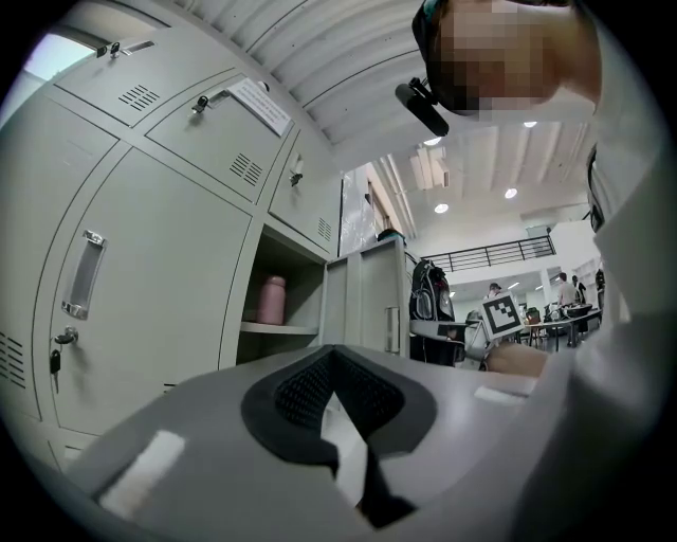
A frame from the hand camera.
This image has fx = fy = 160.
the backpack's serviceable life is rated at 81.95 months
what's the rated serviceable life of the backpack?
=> 81.95 months
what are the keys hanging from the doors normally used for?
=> locking and unlocking the doors
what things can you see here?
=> lockers, keys, a bottle, a backpack, a person, ceiling lights, a railing
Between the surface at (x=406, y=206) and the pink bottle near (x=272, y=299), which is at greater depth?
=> The surface at (x=406, y=206)
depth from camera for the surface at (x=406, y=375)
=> 7 cm
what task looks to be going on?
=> someone seems to be using a hand-held gripper at an open locker, maybe to put in or take out an item.
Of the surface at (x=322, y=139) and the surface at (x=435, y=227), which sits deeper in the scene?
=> The surface at (x=435, y=227)
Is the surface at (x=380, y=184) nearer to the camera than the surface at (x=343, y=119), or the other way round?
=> The surface at (x=343, y=119)
